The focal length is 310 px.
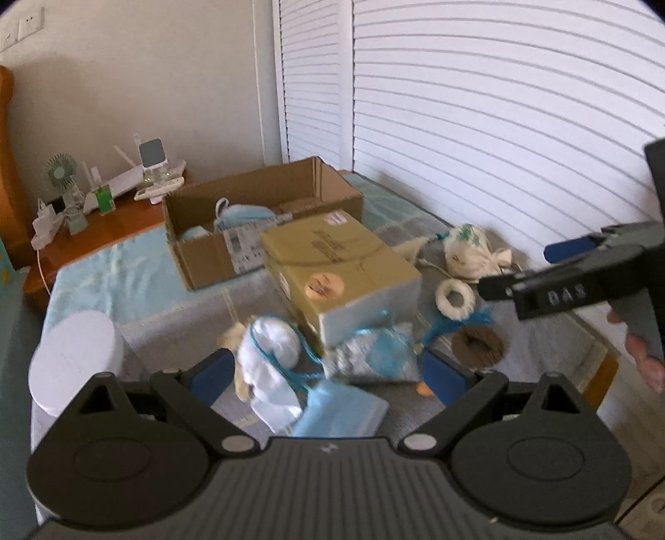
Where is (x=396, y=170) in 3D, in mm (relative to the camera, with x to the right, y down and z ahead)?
(115, -183, 497)

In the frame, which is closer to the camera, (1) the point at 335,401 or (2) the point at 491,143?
(1) the point at 335,401

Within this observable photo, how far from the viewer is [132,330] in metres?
0.280

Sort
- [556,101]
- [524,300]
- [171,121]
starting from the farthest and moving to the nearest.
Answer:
1. [171,121]
2. [556,101]
3. [524,300]

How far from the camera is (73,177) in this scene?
53.5cm

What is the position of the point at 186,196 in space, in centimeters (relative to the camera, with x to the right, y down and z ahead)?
(-19.3, -11.1, 37.8)

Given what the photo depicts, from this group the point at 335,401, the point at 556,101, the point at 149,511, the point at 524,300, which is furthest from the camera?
the point at 556,101

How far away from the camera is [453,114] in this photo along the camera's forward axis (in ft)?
1.139

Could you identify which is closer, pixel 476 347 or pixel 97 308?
pixel 476 347

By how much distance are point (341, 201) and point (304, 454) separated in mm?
311

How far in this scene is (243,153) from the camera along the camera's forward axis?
0.967m

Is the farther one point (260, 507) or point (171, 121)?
point (171, 121)

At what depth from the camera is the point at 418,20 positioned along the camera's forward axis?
30.9cm

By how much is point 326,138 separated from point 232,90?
39.7cm

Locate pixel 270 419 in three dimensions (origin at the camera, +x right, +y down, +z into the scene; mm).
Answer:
(-43, 104, 208)

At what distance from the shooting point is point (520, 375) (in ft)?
0.726

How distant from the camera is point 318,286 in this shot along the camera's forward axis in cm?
23.4

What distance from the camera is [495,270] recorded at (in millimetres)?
288

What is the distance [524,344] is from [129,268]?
1.577ft

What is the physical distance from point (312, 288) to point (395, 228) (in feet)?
0.686

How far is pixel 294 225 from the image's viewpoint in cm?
30.3

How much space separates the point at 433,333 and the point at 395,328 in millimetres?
52

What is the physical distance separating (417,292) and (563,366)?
16.4cm
